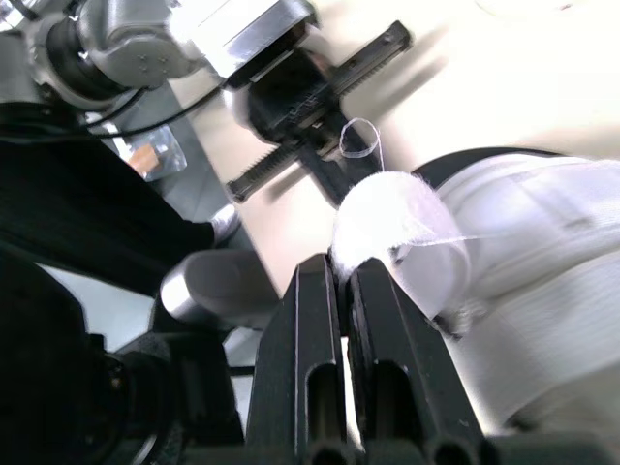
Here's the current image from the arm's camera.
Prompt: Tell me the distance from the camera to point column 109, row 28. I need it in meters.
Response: 0.224 metres.

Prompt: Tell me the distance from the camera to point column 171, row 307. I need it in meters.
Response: 0.385 metres.

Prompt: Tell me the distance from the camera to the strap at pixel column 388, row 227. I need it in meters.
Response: 0.084 metres.

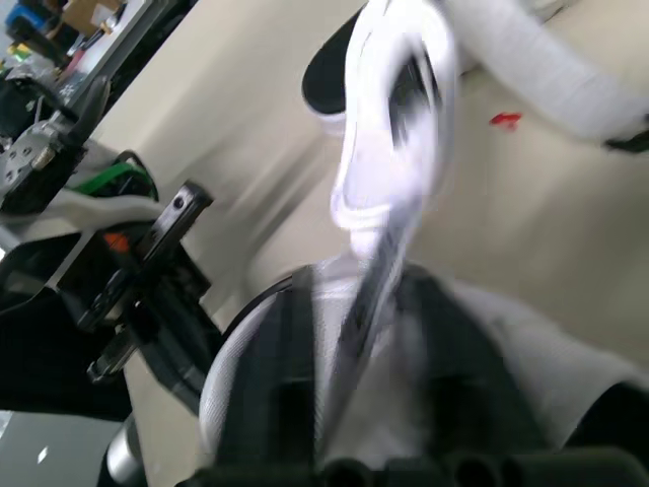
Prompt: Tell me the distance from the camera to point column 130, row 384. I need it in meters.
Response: 0.246 metres.

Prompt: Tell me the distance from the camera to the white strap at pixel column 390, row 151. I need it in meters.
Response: 0.112 metres.

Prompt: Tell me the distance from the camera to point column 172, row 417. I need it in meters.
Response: 0.208 metres.

